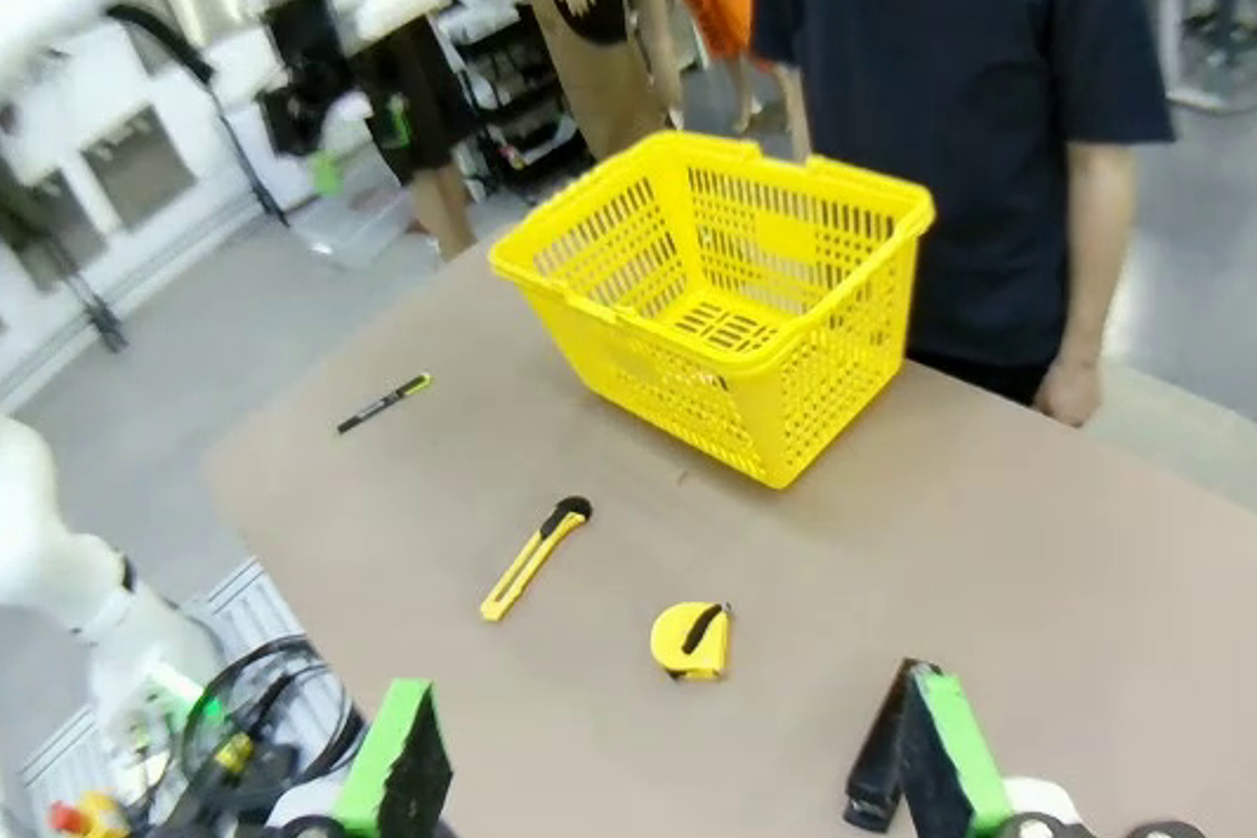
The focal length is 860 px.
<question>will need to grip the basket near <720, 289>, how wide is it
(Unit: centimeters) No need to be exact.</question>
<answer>37 cm</answer>
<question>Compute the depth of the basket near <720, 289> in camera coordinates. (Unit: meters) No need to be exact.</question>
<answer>0.96 m</answer>
